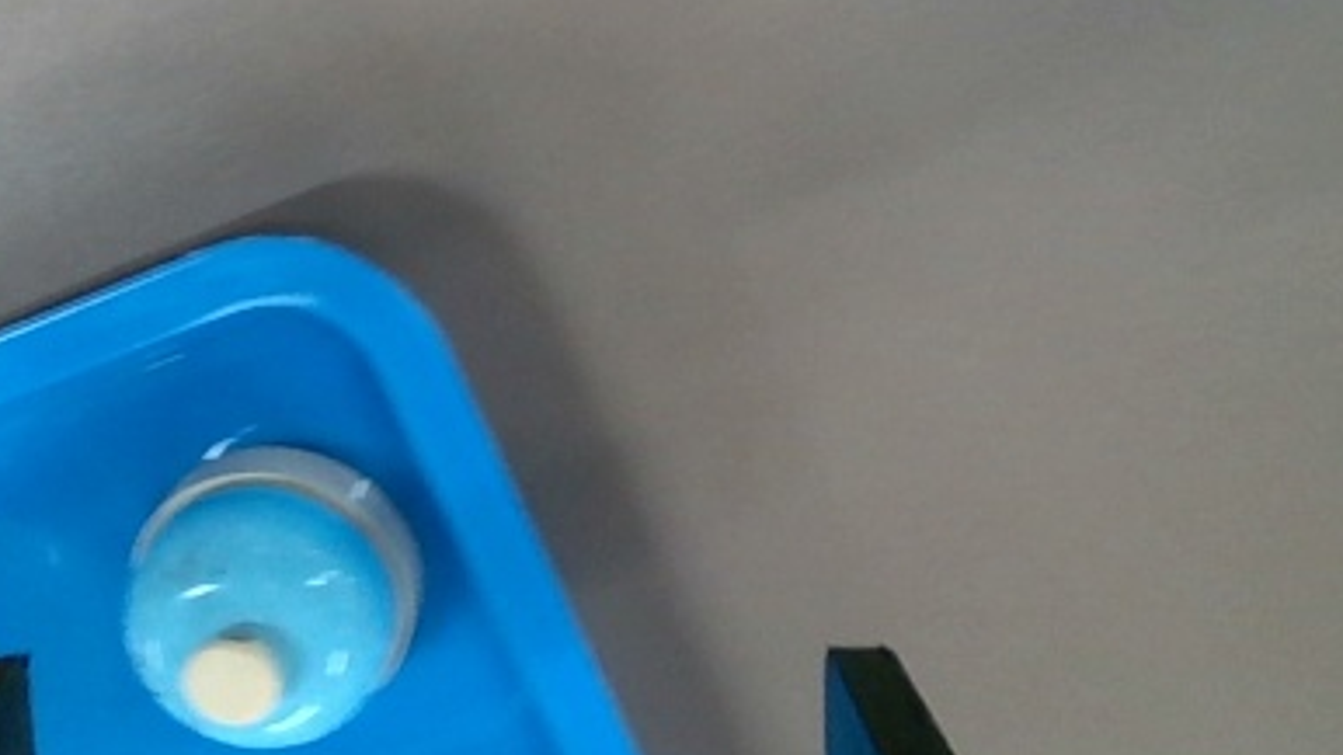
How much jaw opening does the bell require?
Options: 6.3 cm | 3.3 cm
6.3 cm
